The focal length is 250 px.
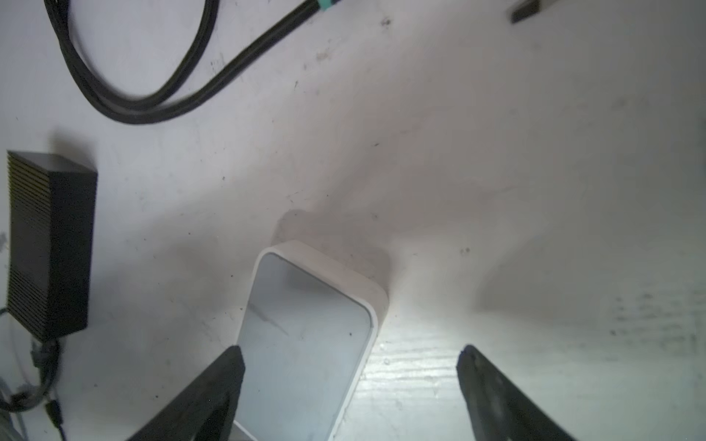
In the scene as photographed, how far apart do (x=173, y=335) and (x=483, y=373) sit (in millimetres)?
214

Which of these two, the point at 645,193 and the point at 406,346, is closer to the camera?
the point at 645,193

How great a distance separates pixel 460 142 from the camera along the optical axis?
0.111 metres

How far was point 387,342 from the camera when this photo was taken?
130 millimetres

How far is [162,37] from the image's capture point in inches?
6.66

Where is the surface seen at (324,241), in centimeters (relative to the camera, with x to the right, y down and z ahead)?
(-1.6, 1.3, 13.8)

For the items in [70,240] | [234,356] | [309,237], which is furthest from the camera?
[70,240]

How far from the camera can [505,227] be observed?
107mm

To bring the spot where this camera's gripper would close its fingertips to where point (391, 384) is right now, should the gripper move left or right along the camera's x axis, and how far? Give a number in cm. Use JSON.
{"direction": "right", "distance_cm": 2.1}

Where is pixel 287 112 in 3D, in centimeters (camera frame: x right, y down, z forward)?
(-3.7, -5.5, 14.0)

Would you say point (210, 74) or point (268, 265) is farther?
point (210, 74)

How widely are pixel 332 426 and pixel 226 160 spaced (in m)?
0.152

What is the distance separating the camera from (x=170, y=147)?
175 mm

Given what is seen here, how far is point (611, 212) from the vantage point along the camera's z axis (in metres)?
0.094

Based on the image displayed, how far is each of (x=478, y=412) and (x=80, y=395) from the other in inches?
14.51

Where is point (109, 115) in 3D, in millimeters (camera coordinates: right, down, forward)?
(-182, -71, 185)

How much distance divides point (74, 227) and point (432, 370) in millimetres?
288

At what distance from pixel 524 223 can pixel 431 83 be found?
71 mm

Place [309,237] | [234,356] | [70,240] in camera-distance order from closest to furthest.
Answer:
[234,356] < [309,237] < [70,240]

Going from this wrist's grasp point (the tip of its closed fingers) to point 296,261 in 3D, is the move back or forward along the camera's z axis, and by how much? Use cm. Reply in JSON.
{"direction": "forward", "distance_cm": 2.6}

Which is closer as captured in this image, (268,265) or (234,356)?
(234,356)

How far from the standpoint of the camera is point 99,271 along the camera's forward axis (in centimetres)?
21.7

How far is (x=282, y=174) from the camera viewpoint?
0.144 m

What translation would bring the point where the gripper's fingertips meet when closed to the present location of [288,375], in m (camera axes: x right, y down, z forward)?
(-0.032, 0.025, 0.032)

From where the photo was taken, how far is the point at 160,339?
195 mm

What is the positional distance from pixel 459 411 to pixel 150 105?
0.258m

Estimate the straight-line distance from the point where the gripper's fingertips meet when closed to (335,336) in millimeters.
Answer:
22
